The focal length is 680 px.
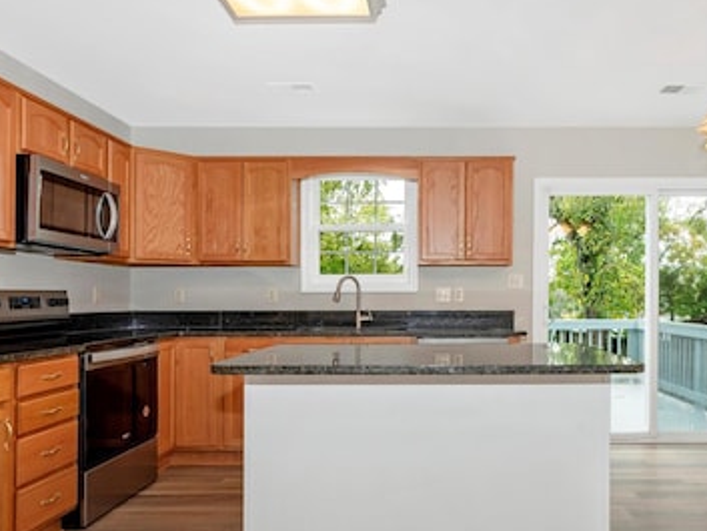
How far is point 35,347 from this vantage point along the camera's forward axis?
330 centimetres

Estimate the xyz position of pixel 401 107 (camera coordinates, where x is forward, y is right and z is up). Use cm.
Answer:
(474, 35, 106)

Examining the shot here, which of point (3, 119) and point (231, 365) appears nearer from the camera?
point (231, 365)

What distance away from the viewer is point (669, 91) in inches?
163

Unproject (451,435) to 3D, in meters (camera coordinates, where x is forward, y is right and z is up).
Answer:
(2.42, 0.36, -0.63)

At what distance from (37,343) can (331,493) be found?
5.91 ft

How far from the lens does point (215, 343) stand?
473 cm

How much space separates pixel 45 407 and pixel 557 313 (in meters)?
3.48

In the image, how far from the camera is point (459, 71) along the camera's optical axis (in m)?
3.99

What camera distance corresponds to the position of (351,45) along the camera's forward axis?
368cm

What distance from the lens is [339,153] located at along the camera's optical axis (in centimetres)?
530

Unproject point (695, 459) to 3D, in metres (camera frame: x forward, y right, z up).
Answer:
(4.23, 2.34, -1.33)

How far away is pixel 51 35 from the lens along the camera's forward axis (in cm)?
382

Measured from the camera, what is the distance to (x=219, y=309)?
17.9 ft

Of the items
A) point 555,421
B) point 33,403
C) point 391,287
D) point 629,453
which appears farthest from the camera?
point 391,287

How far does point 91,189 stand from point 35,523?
77.2 inches

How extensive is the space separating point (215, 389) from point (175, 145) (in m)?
1.96

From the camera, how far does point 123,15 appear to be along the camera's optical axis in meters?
3.51

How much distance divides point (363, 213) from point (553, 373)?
330 centimetres

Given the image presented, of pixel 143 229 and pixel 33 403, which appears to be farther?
pixel 143 229

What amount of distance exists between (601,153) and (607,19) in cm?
200

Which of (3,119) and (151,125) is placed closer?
(3,119)

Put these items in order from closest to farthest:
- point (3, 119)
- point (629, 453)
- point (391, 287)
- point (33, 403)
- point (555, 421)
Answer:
point (555, 421) < point (33, 403) < point (3, 119) < point (629, 453) < point (391, 287)
